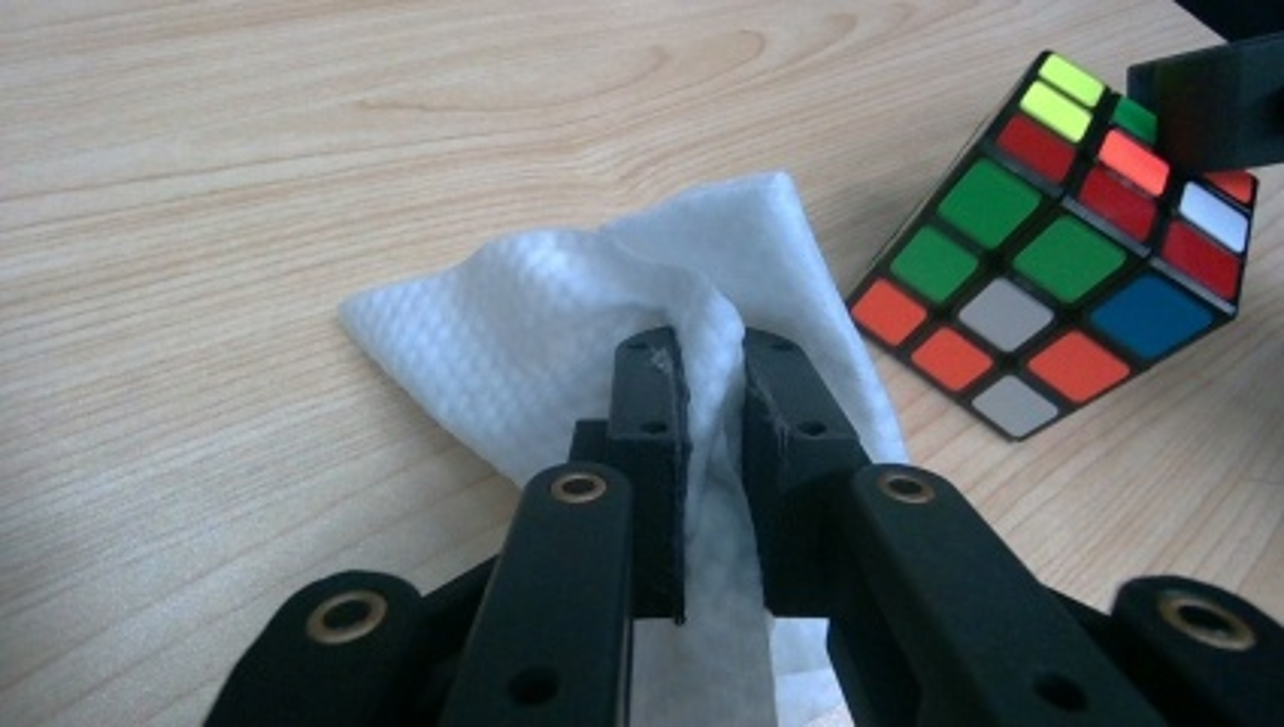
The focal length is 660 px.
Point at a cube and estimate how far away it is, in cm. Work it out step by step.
Position in the image: (1058, 271)
Edges: (948, 171), (1183, 348)
Span in pixels = sqrt((1183 - 948)**2 + (348 - 171)**2) = 294 px
True span ~ 5.5 cm
Distance from the camera = focal length * true span / span in pixels = 660 * 5.5 / 294 = 12.3 cm
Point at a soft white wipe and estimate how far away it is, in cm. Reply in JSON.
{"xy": [492, 334], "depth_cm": 10.4}
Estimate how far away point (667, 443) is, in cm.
7.1
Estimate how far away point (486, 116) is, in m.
0.18
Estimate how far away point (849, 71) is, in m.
0.23
